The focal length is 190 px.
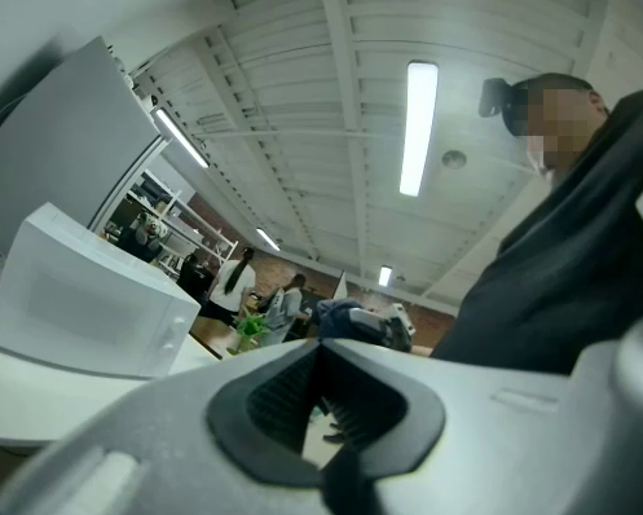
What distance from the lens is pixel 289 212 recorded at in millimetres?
3548

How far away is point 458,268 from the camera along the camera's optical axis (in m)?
3.06

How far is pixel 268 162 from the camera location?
8.495ft

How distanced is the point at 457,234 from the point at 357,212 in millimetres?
1431

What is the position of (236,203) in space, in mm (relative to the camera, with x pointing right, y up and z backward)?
(-1858, 1166, -3933)

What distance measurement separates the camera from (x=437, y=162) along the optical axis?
1.62 m

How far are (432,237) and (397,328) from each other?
2857 millimetres

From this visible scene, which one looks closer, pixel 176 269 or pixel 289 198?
pixel 176 269

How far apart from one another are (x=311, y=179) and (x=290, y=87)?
1308 mm

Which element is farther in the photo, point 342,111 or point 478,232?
point 478,232

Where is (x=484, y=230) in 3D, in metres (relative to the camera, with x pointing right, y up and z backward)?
(1.970, 0.292, -1.989)

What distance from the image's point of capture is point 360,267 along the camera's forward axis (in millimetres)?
4401

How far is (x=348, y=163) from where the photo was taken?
83.31 inches

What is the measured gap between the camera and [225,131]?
2.25 metres

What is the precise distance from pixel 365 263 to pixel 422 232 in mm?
1837

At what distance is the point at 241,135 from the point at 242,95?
472 millimetres

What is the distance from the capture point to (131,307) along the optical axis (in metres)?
0.29

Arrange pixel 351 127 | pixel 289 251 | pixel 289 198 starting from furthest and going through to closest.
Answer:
pixel 289 251, pixel 289 198, pixel 351 127

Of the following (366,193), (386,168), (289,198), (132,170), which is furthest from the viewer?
(289,198)

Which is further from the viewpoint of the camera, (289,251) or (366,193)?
(289,251)

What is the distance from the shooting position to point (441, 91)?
102.7 cm

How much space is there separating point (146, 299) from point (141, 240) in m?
1.74

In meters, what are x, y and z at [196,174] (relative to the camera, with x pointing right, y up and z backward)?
(-2.398, 1.588, -3.135)
